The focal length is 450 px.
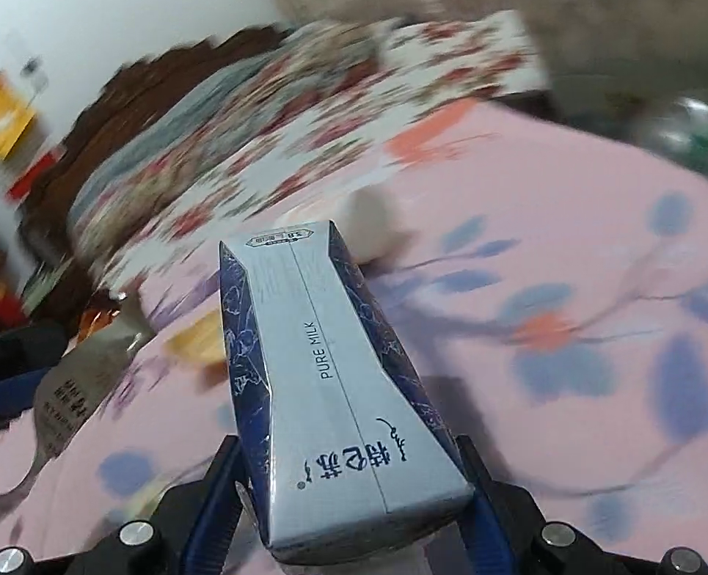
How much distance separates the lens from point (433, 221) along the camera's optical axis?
0.32 metres

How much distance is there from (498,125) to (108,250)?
133.1 cm

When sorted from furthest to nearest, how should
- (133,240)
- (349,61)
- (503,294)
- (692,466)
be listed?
(349,61) > (133,240) > (503,294) > (692,466)

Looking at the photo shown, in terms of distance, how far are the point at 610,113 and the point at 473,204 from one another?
1.294ft

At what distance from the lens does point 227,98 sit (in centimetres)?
192.0

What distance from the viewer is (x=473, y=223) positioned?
0.29 metres

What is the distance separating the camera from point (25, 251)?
6.522 ft

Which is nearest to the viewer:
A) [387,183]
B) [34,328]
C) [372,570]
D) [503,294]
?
[372,570]

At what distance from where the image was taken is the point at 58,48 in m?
1.77

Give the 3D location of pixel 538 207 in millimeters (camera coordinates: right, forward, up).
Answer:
(119, 273, 54)

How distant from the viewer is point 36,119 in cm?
183.7

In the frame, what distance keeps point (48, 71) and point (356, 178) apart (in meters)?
2.31

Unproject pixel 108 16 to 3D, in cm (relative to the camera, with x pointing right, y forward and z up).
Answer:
(-128.8, 185.1, 150.8)

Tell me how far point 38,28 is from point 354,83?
1.82 metres

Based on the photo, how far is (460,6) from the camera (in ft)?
4.56

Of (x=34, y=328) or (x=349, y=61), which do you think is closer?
(x=34, y=328)

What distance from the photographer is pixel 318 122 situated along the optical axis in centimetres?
121.2

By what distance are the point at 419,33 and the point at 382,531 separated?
170.1 centimetres

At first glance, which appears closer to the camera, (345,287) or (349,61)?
(345,287)

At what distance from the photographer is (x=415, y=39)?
1.42 m

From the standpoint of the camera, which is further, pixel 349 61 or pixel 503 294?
pixel 349 61

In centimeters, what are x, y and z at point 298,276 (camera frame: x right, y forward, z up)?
(-1.7, 13.6, 0.4)

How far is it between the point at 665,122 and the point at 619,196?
177 millimetres
